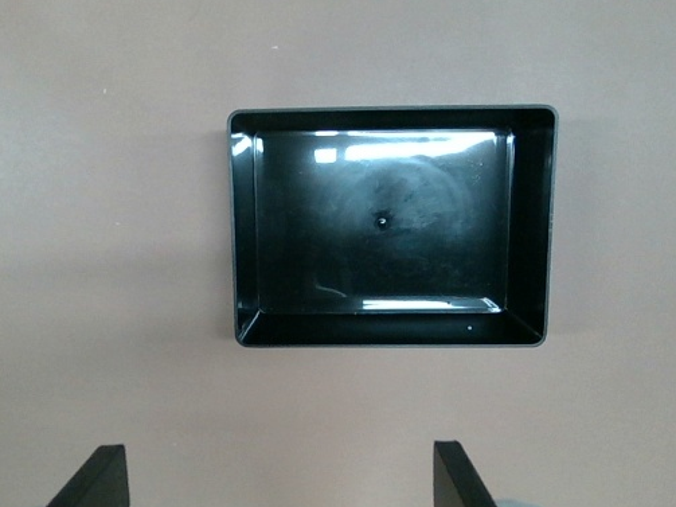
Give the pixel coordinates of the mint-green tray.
Can't see any mint-green tray
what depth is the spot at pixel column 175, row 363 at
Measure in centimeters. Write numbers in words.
Sixty-four centimetres
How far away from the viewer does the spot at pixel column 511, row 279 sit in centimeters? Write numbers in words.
Sixty-two centimetres
